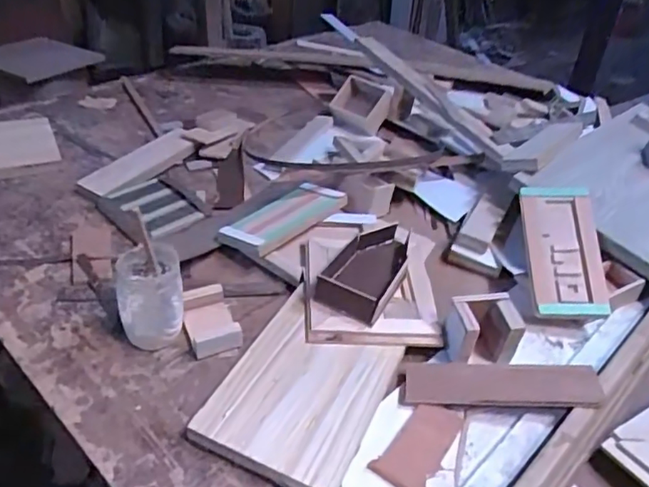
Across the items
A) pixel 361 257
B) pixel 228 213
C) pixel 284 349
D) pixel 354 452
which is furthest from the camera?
pixel 228 213

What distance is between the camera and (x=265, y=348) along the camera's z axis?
1.961 ft

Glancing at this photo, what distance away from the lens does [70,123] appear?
3.059 feet

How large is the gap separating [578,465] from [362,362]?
0.218m

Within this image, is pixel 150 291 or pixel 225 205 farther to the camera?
pixel 225 205

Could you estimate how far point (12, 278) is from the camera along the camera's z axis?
664 mm

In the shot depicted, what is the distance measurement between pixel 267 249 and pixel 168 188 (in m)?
0.199

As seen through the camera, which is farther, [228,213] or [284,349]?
[228,213]

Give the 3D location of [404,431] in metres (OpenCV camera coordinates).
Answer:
(0.076, 0.180, 0.545)

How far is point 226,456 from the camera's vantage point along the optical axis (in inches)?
20.12

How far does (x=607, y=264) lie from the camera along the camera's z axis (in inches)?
28.14

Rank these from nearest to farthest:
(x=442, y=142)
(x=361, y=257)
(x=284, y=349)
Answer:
(x=284, y=349)
(x=361, y=257)
(x=442, y=142)

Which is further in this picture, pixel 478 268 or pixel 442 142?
pixel 442 142

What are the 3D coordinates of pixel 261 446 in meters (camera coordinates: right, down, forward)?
(-0.055, 0.177, 0.498)

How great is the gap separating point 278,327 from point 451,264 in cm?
26.2

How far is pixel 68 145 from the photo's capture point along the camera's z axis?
2.915 feet

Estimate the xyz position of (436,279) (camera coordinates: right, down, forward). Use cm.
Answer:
(15.0, 4.8, 76.4)

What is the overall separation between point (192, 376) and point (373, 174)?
0.386 m

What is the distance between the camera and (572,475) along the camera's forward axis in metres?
0.506

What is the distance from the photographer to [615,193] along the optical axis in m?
0.772

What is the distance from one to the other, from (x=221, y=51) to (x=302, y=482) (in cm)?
88.7

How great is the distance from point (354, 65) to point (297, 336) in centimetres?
69.1

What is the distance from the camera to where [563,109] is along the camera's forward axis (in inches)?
39.01
